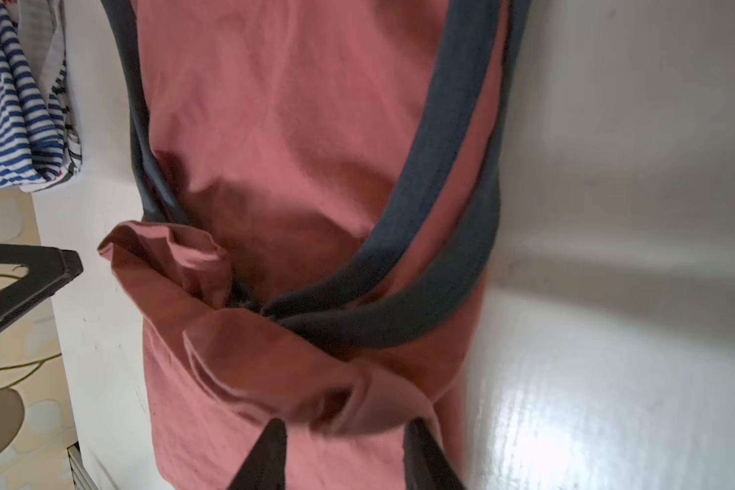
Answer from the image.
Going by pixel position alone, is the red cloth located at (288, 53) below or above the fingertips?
above
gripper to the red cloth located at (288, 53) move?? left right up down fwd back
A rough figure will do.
2 cm to the left; 9 cm up; 9 cm forward
